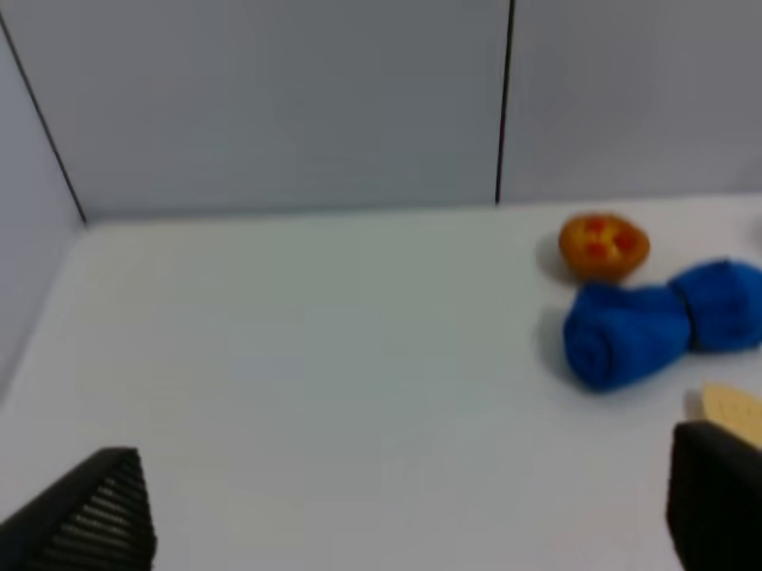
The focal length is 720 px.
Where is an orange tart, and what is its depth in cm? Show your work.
Pixel: (603, 244)
Endpoints: (560, 248), (649, 248)
Span in the image = 649 − 560 = 89 px
Physical span ≈ 6.8 cm
Depth = focal length × physical span / span in the image = 720 × 6.8 / 89 = 55.0 cm
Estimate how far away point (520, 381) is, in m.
0.529
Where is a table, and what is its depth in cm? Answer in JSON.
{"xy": [297, 358], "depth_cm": 55.0}
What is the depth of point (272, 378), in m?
0.535
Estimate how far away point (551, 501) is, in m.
0.454
